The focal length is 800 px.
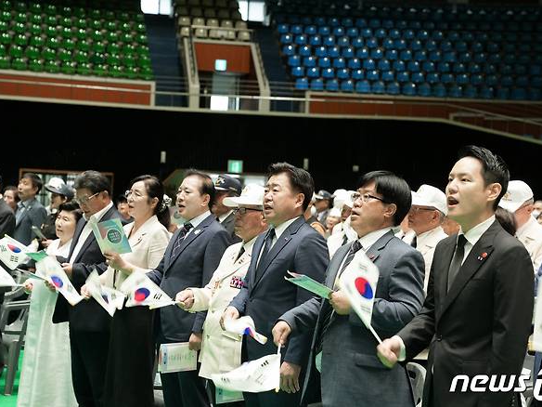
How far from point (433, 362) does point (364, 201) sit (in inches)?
31.2

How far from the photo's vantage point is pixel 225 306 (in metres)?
4.19

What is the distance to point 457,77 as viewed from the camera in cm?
1818

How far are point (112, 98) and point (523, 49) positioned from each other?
10.3 metres

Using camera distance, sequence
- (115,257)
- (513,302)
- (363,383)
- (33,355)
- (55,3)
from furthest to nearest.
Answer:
1. (55,3)
2. (33,355)
3. (115,257)
4. (363,383)
5. (513,302)

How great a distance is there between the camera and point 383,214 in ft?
10.8

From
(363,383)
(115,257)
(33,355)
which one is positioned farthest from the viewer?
(33,355)

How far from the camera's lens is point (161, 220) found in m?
5.29

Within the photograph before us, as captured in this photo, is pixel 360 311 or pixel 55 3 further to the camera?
pixel 55 3

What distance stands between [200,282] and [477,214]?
213 cm

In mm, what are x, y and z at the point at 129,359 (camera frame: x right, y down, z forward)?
(-773, 849, 4376)

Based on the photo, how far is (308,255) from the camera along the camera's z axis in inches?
146

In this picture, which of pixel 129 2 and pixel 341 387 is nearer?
pixel 341 387

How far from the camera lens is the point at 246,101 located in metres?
15.0

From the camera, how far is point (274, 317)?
3771mm

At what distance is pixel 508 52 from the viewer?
19400 mm

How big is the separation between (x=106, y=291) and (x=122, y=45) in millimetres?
14721

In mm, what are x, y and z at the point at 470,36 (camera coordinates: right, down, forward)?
(4943, -4136, 19885)

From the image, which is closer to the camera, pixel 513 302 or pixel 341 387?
pixel 513 302

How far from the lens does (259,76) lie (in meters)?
17.4

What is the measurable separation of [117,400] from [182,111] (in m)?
11.1

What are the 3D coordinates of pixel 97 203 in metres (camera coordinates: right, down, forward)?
(-1.10, 0.00, 5.10)

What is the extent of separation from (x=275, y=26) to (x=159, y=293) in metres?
17.7
